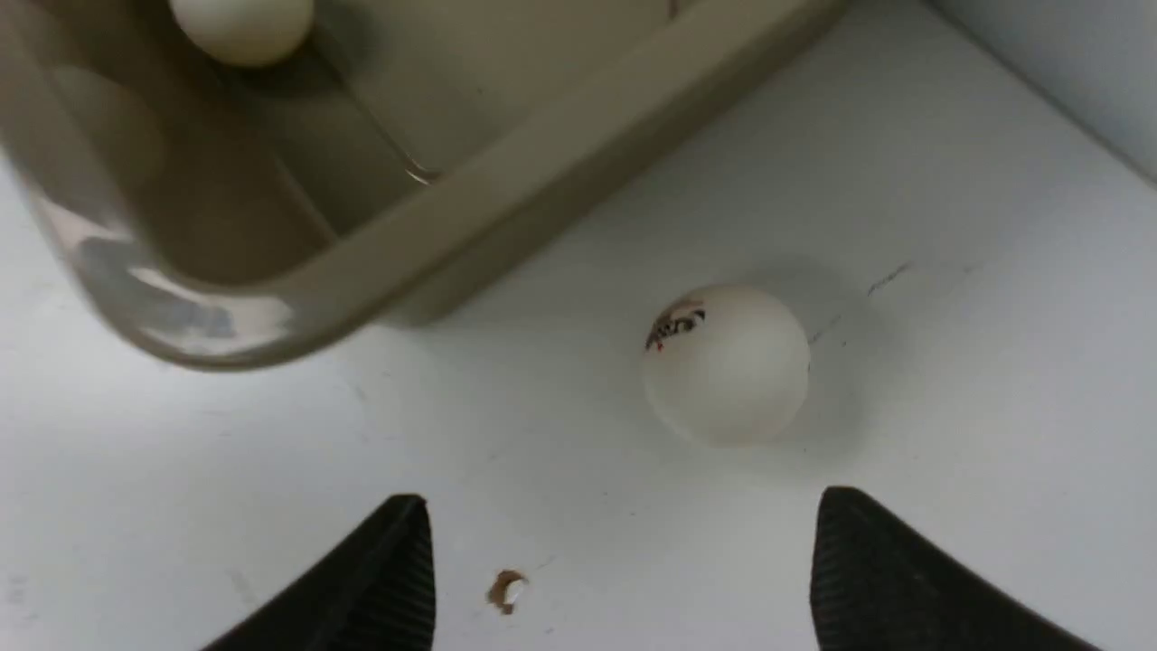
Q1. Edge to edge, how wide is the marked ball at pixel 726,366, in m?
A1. ~0.042 m.

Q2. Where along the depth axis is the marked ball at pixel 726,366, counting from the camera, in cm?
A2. ~19.3 cm.

